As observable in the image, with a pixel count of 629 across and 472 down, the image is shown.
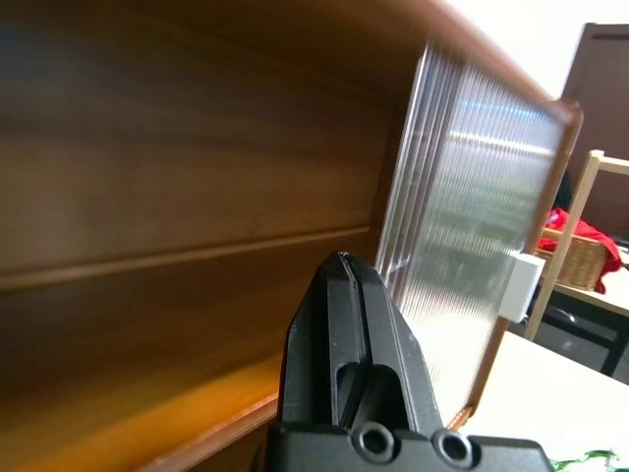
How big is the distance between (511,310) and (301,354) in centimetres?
31.8

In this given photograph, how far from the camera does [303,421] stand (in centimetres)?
6.4

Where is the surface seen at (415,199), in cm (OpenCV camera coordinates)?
(4.1, -1.6, 15.7)

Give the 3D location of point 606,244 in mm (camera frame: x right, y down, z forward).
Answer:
(803, 19, 1050)

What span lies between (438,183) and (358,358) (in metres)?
0.118

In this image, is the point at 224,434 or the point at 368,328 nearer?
the point at 368,328

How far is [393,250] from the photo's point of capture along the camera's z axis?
163 millimetres

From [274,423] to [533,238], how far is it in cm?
34.1

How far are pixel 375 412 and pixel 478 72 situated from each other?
144mm

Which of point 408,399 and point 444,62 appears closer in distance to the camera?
point 408,399

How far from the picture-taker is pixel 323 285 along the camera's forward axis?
0.086m

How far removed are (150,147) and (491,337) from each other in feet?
1.092

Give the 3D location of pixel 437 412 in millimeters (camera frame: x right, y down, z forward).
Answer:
(21, 30, 66)

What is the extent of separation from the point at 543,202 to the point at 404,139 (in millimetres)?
245

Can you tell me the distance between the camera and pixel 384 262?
0.533 feet

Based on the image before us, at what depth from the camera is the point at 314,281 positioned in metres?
0.091

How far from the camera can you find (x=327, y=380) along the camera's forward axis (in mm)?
66

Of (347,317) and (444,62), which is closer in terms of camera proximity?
(347,317)

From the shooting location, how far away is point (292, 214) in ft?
1.286

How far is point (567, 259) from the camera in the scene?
111.4 centimetres

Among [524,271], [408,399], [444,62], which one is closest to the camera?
[408,399]

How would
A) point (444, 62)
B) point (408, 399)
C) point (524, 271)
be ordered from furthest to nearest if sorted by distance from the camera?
point (524, 271) → point (444, 62) → point (408, 399)

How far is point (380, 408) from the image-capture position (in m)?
0.070
